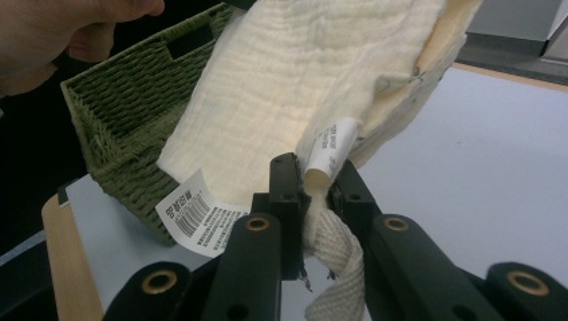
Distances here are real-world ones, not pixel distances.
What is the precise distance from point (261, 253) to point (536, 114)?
0.375 meters

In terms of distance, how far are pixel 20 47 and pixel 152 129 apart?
0.315 m

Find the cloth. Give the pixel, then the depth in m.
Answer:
(295, 87), 0.155 m

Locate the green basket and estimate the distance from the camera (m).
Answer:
(122,127), 0.458 m

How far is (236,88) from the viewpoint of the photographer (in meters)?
0.175

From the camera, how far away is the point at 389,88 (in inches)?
4.25

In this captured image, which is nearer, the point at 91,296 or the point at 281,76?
the point at 281,76

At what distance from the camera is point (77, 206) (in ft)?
1.257

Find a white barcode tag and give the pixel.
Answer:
[190, 213]

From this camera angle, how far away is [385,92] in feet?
0.357

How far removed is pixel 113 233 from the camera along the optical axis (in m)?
0.332

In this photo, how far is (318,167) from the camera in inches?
3.53

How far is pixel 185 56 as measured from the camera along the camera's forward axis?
18.47 inches

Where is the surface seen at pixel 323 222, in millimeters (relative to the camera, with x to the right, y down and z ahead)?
(12, 17, 83)

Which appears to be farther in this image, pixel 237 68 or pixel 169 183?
pixel 169 183

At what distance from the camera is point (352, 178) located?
93 mm

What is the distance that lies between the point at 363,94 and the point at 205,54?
0.444 meters

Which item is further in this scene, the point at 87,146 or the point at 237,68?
the point at 87,146

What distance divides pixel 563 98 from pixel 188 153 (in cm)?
39.2

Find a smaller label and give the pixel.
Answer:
(331, 142)

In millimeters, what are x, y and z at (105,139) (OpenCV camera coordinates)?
(-232, -28, 377)
